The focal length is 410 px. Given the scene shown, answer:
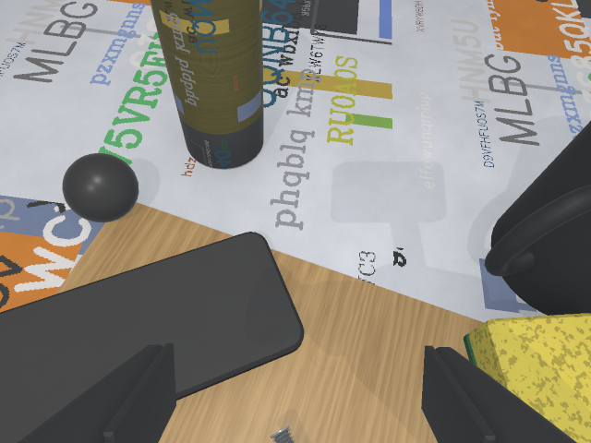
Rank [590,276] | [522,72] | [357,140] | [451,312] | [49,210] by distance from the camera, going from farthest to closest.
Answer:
[522,72] > [357,140] > [49,210] > [451,312] > [590,276]

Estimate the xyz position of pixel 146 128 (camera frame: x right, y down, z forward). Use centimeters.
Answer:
(-10.5, -6.6, 28.9)

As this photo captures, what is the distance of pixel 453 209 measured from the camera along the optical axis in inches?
10.60

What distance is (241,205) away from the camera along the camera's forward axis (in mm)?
261

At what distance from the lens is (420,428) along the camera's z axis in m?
0.199

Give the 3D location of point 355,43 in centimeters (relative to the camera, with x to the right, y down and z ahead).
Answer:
(5.2, -15.3, 35.2)

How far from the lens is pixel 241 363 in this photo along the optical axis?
20.2 cm

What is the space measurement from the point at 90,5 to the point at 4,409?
32.6 centimetres

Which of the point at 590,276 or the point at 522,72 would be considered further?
the point at 522,72

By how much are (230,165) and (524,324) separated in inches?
7.41

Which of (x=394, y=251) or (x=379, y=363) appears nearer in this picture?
(x=379, y=363)

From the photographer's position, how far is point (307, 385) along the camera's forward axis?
0.677 ft

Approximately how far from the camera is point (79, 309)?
0.692ft

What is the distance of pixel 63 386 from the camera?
0.631ft

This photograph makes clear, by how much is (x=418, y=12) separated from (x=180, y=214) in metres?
0.294

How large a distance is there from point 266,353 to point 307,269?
55mm

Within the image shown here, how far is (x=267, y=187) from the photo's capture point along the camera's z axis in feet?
0.883
